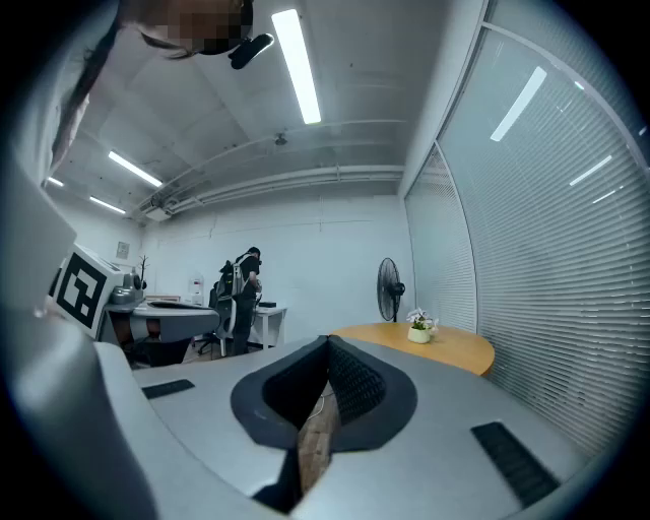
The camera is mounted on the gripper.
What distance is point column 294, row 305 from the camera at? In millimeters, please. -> Roughly 2330 mm.
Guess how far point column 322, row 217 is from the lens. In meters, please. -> Roughly 2.581 m.
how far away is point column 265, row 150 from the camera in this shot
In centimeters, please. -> Roughly 240.7 cm.
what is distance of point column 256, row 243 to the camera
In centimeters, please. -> Roughly 265.0 cm.
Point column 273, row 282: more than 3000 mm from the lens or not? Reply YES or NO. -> NO.
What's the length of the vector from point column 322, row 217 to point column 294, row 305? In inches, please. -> Roughly 60.2 in.
